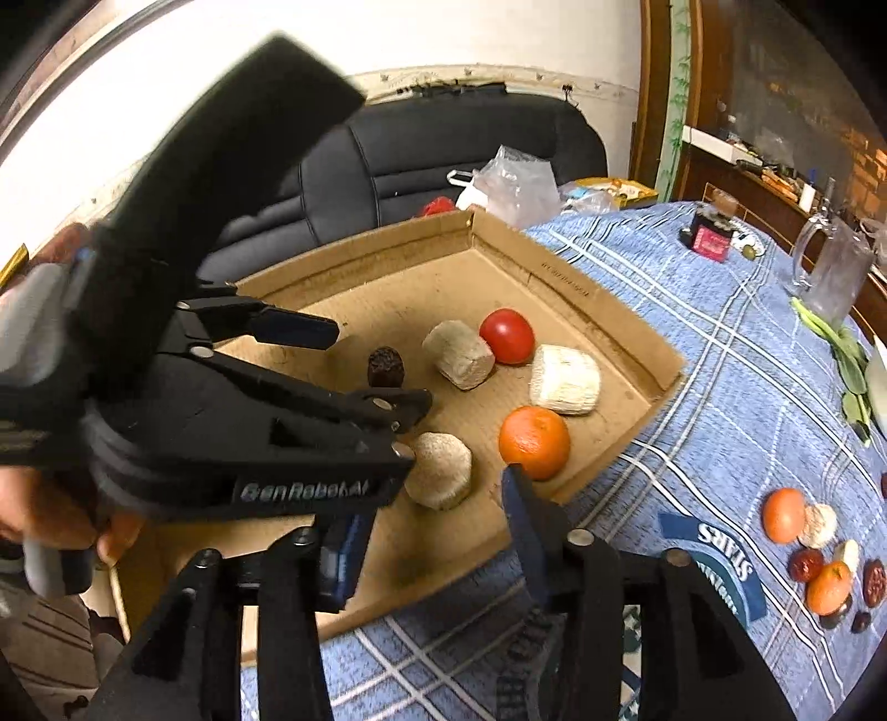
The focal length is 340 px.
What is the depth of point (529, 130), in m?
0.848
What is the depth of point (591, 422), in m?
0.171
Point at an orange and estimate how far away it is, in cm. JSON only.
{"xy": [533, 442], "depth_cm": 13.7}
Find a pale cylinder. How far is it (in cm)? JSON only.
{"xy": [438, 471], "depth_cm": 13.2}
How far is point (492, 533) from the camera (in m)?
0.137
